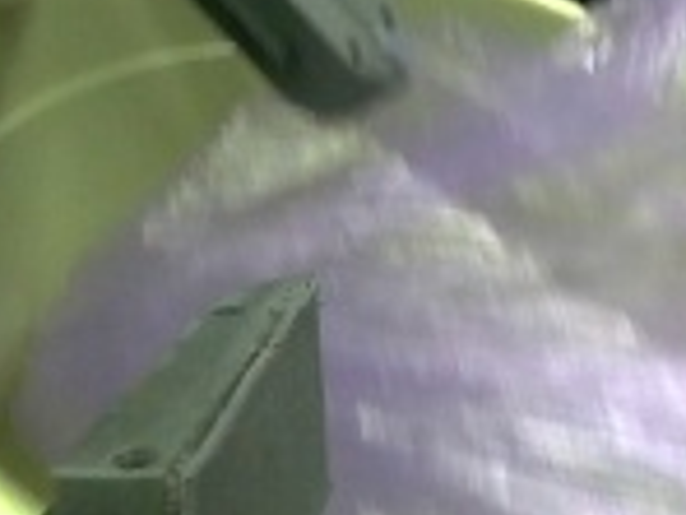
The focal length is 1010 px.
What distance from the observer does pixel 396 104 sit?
0.630 feet

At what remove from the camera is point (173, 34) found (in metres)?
0.274

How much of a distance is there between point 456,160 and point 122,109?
0.118 metres

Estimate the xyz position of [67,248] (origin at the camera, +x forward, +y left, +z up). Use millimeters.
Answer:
(269, 66, 2)

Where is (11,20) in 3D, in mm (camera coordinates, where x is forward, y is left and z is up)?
(234, 69, 51)

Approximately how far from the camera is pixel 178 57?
277mm

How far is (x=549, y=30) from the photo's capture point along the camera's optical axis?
0.283m

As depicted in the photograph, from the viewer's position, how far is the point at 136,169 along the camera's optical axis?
0.281 metres

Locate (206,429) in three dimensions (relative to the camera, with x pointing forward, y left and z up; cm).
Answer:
(7.4, 0.9, -1.2)

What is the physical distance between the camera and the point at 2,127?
23.9 cm

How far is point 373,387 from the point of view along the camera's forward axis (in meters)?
0.157

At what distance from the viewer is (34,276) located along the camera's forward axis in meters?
0.260

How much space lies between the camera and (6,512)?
0.458ft
